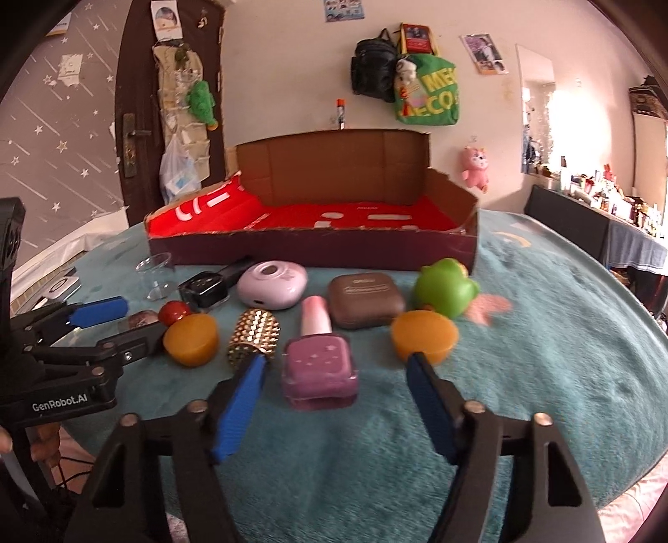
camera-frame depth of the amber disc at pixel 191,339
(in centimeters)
13.0 cm from the camera.
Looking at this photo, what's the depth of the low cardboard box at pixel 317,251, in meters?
Somewhere near 0.221 m.
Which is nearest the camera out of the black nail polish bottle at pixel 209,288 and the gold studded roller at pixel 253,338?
The gold studded roller is closer.
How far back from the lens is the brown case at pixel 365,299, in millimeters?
158 mm, roughly.
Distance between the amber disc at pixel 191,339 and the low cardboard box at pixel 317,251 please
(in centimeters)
13.0 cm
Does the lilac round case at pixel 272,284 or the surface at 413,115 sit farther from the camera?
The surface at 413,115 is more distant.
